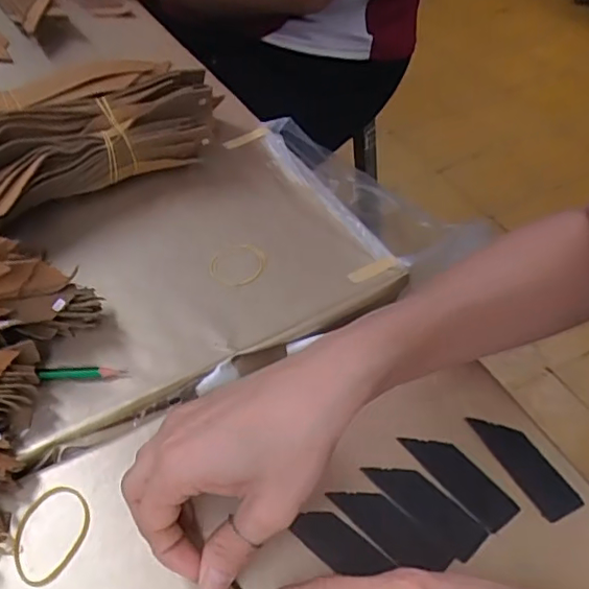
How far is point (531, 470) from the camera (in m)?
0.327
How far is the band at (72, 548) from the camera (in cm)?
32.8
